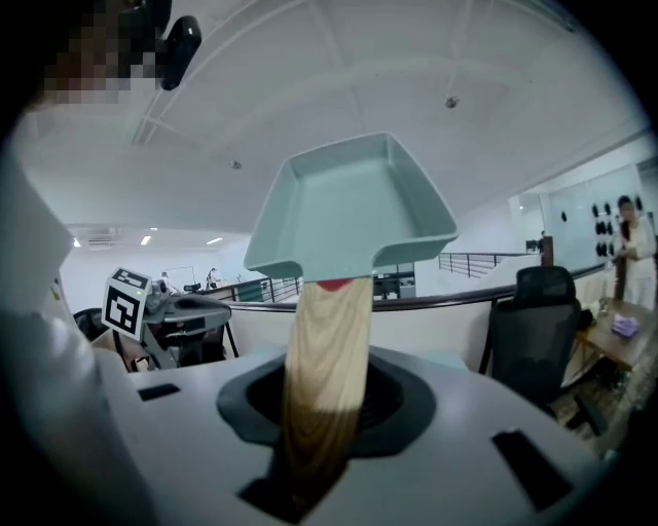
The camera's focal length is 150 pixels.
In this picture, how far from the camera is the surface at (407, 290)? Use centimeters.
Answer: 774.4 centimeters
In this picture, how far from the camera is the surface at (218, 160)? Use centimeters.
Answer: 249.9 centimeters
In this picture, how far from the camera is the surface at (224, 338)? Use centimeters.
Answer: 114.1 centimeters
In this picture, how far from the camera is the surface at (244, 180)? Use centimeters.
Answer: 321.8 centimeters
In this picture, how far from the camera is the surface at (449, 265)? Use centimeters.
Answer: 548.1 centimeters
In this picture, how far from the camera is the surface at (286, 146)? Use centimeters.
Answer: 257.8 centimeters
